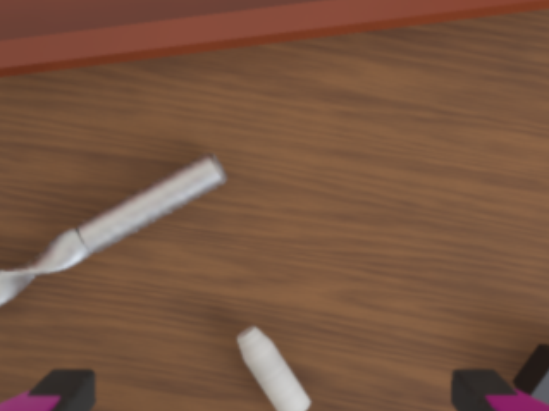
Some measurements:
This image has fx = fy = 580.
(1) The plug at (274, 377) is how far from the camera in cm?
Solution: 17.8
(2) What is the depth value of point (224, 300) in cm?
Solution: 18.7
(3) distance from camera to point (338, 174) in cm?
Solution: 18.3
(4) Determine whether point (381, 30) is located at a distance greater than 8 cm from the camera.
Solution: Yes.
(5) What distance separates point (172, 358) from the camera in cm?
Solution: 18.9
